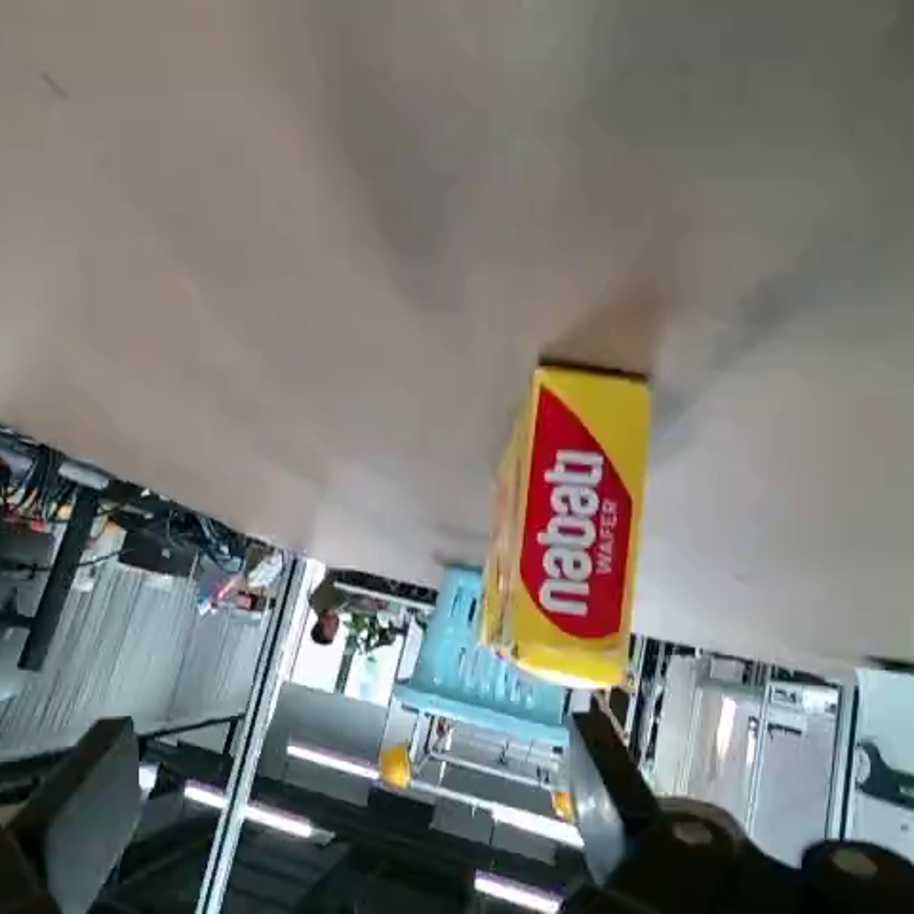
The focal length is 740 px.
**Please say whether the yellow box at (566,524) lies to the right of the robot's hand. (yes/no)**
yes

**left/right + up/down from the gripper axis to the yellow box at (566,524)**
right by 5.6 cm / up by 2.9 cm

